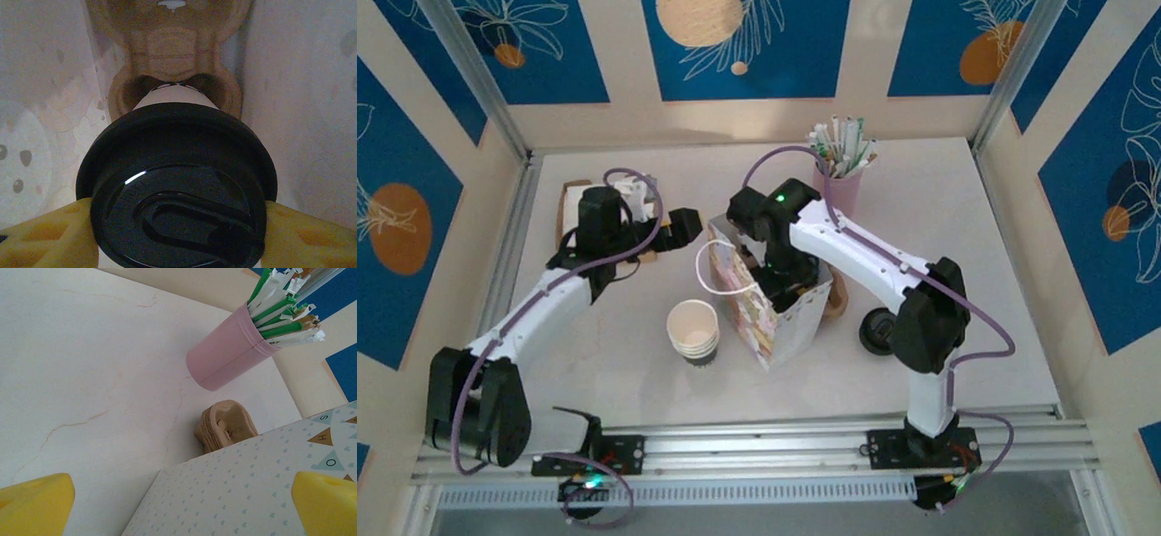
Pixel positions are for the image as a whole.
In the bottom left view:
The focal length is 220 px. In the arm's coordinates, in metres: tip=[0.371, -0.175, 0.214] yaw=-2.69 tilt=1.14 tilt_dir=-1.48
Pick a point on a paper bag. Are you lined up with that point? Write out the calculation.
Paper bag: pixel (251, 486)
Where the gripper would land, going straight down: (68, 517)
Offset right in the picture ≈ 0.080 m
Offset up in the picture ≈ 0.012 m
Picture right, in the arm's axes = (cos(yaw), sin(yaw)) = (cos(-2.69), sin(-2.69)) = (-0.900, -0.436)
Picture up, in the arm's axes = (-sin(yaw), cos(yaw)) = (0.436, -0.900)
Move = offset right × picture right + offset up × picture up = 0.080 × (-0.900, -0.436) + 0.012 × (0.436, -0.900) = (-0.067, -0.046) m
Goal = tip + move = (0.371, -0.175) + (-0.067, -0.046) = (0.304, -0.221) m
Length of the move = √((-0.067)² + (-0.046)²) = 0.081 m
Lined up (within 0.02 m)? 0.081 ≥ 0.02, so no
